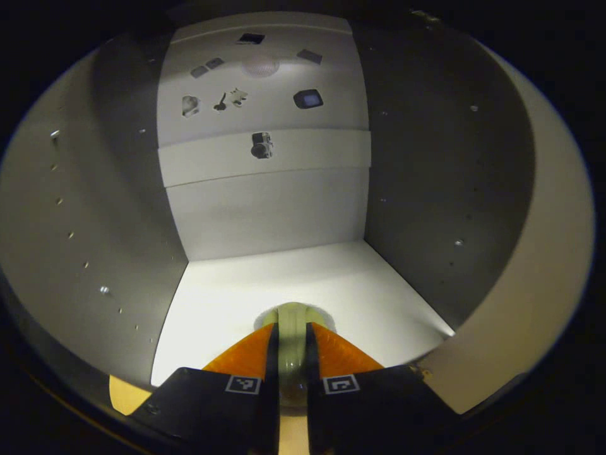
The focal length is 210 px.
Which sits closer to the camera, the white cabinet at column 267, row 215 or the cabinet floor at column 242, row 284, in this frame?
The cabinet floor.
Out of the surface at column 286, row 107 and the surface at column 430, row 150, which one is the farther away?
The surface at column 286, row 107.
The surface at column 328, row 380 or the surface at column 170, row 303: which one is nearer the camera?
The surface at column 328, row 380.
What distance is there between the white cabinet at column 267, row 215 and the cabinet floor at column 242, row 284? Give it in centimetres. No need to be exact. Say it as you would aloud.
Fourteen centimetres.
